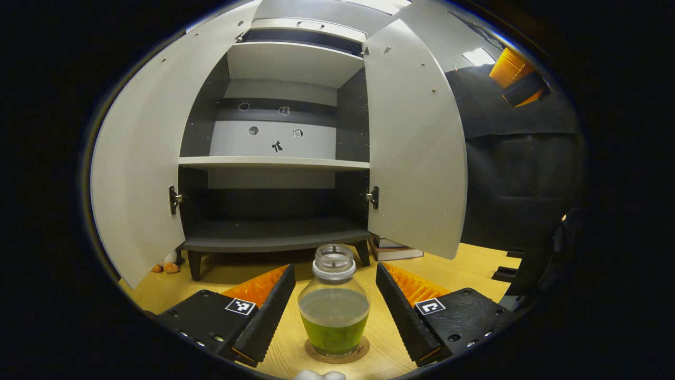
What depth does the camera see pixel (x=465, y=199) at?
21.0 centimetres.

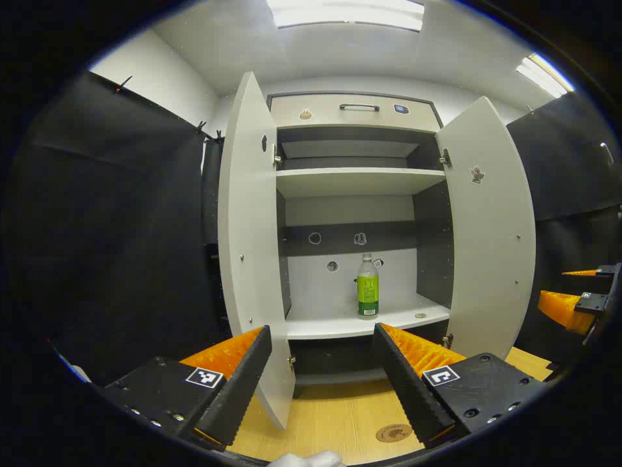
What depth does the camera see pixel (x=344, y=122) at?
46.7 centimetres.

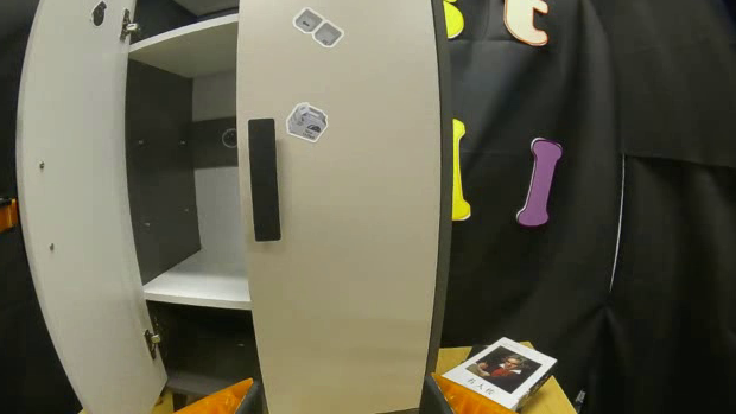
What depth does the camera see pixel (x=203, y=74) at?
67.8 centimetres.

